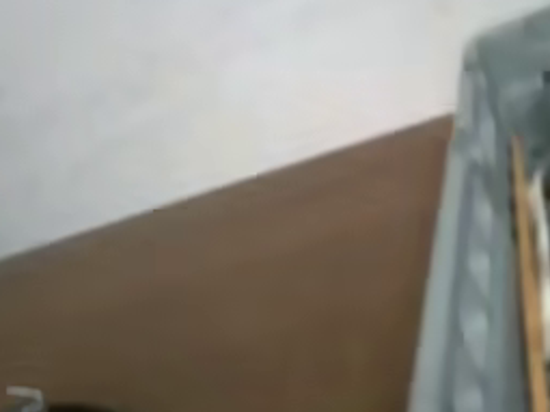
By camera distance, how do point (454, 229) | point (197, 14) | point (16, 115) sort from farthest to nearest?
point (16, 115)
point (197, 14)
point (454, 229)

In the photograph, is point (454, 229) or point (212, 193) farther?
point (212, 193)

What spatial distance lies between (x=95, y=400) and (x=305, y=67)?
12.68 inches

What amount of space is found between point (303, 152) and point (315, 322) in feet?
0.910

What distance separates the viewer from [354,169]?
551mm

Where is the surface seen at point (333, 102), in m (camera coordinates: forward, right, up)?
(0.641, 0.055, 0.095)

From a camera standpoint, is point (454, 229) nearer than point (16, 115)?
Yes

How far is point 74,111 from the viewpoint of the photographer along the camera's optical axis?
0.716 metres

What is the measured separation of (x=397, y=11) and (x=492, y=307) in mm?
367

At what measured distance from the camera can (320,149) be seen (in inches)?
26.30

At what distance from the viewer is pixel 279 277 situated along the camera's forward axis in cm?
48.5

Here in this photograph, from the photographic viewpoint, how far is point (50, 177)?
77.0 centimetres

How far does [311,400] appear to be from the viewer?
37.6cm

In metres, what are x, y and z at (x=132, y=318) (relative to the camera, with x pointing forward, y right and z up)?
(0.542, -0.101, -0.082)

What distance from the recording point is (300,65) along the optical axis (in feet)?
2.063

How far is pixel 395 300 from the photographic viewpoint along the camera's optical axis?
403 millimetres

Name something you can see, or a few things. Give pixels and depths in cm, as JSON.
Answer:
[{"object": "thin wooden stick", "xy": [531, 292], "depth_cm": 32.3}]

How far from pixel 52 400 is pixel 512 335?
34.1 cm
